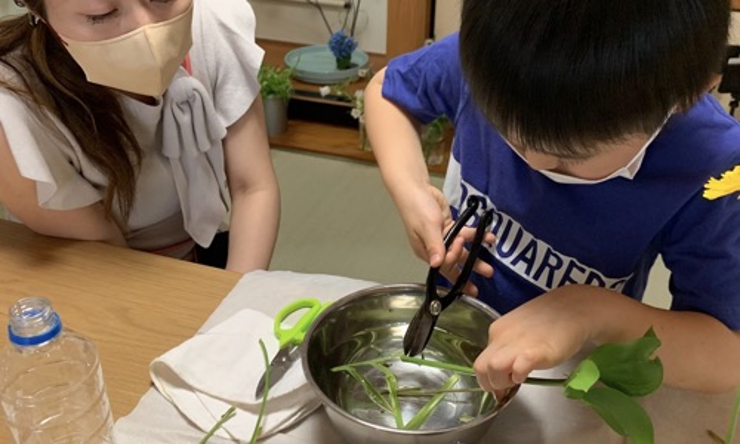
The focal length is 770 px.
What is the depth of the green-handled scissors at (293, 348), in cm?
79.5
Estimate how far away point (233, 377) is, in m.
0.77
